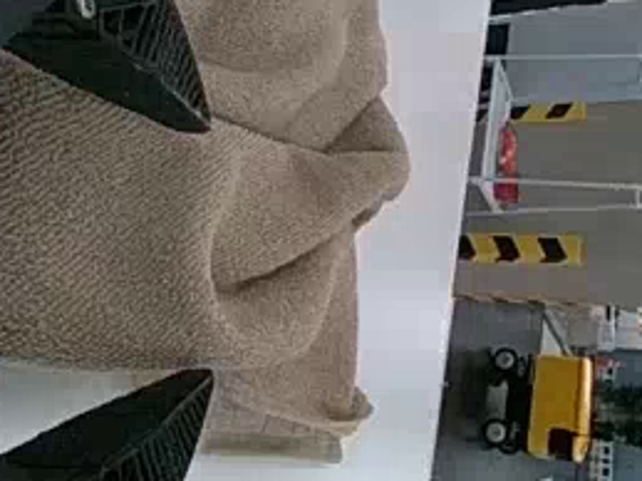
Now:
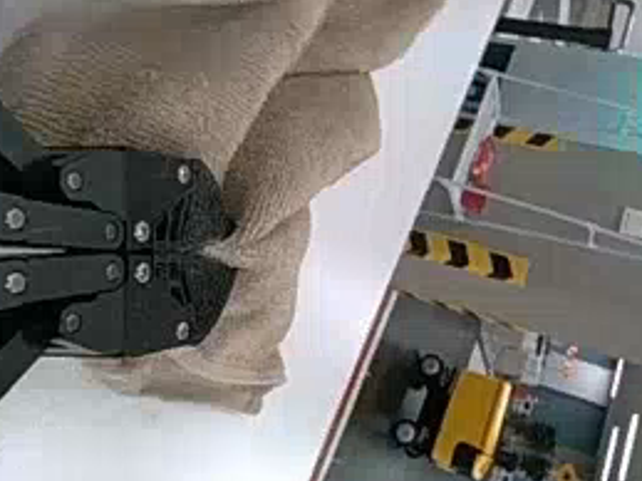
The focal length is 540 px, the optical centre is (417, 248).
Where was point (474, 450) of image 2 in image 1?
[569, 433]
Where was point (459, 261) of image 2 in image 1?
[509, 255]
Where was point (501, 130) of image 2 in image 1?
[518, 111]
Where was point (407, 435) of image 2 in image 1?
[498, 434]
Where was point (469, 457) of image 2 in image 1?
[565, 441]
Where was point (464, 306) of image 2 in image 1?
[525, 297]
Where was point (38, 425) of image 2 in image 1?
out of view
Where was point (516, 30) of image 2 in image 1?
[507, 10]
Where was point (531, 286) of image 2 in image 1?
[588, 261]
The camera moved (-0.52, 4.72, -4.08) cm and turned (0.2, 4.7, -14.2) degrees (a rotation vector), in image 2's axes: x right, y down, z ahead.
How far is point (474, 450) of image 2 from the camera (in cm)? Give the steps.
Match in image 1: (569, 433)
Lens distortion: small
Without the rotation = (569, 433) rotated by (-0.2, -4.7, 14.2) degrees = (474, 458)
Shift in y = 458 - 450 = 8 px, too small to triangulate
Depth ≈ 386.2 cm
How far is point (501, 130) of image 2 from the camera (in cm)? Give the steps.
Match in image 1: (518, 111)
Lens distortion: small
Without the rotation = (518, 111) rotated by (-0.2, -4.7, 14.2) degrees = (503, 138)
Shift in y = 138 - 130 = 8 px, too small to triangulate
Depth ≈ 251.8 cm
